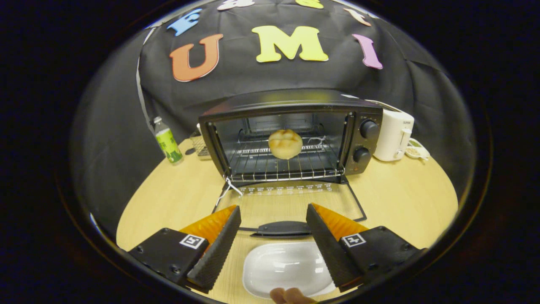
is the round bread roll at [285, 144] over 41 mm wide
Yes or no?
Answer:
Yes
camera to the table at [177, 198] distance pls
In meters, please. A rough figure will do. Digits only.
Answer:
0.27
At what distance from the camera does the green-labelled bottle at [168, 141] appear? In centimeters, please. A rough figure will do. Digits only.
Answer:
36
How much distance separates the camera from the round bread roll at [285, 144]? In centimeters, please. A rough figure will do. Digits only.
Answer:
25
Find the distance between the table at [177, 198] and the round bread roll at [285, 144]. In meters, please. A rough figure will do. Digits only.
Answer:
0.30
